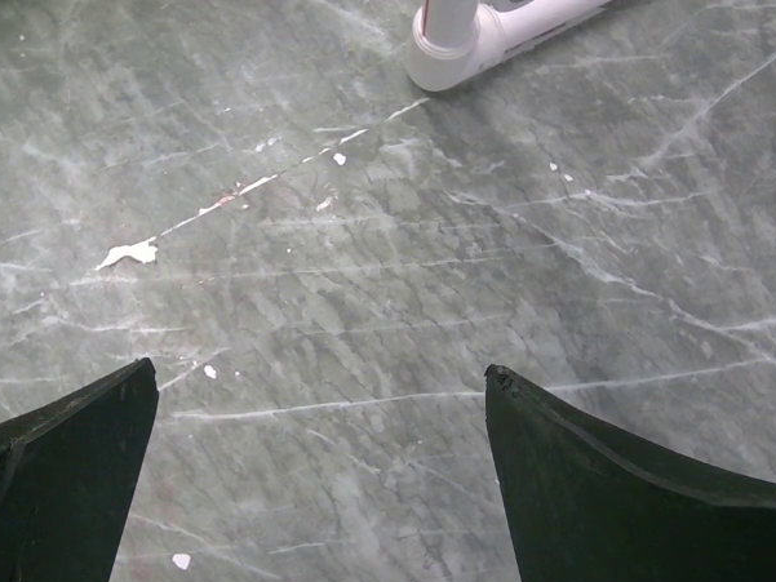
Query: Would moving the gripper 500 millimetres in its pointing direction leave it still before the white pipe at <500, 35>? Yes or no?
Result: no
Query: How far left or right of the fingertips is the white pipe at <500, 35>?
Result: right: 90 millimetres
